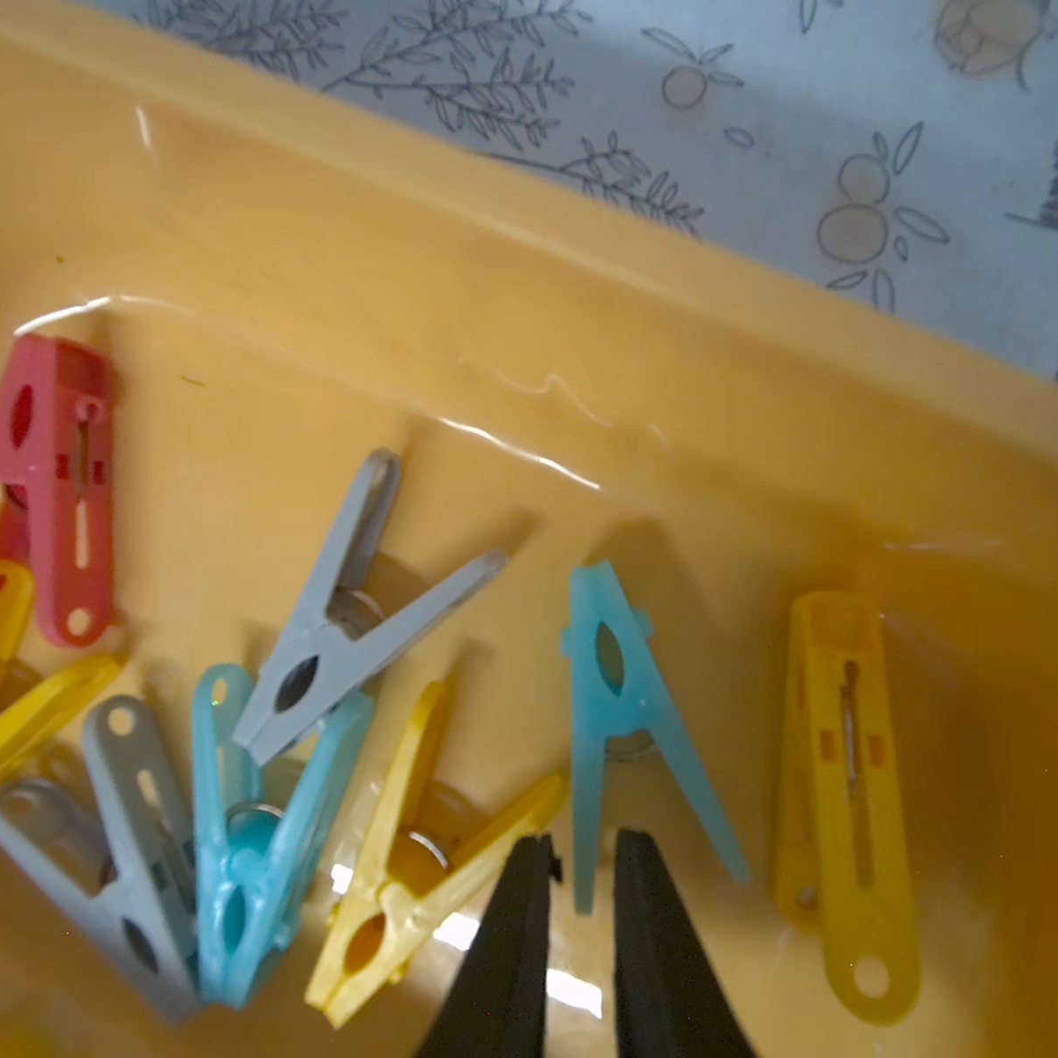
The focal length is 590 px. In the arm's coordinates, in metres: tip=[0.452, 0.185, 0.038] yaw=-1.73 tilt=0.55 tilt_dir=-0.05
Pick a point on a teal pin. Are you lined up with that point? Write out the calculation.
Teal pin: pixel (612, 726)
Where the gripper would land: (584, 867)
Error right in the image ~ 0.004 m
Error up in the image ~ 0.020 m
Image right, in the arm's axes = (cos(yaw), sin(yaw)) = (cos(-1.73), sin(-1.73)) = (-0.159, -0.987)
Image up, in the arm's axes = (-sin(yaw), cos(yaw)) = (0.987, -0.159)
Move = error right * image right + error up * image up = 0.004 * (-0.159, -0.987) + 0.020 * (0.987, -0.159) = (0.019, -0.007) m
Goal = tip + move = (0.452, 0.185) + (0.019, -0.007) = (0.471, 0.178) m
Length of the move = sqrt(0.019**2 + (-0.007)**2) = 0.02025 m
Lined up (within 0.02 m)? 0.02025 >= 0.02, so no
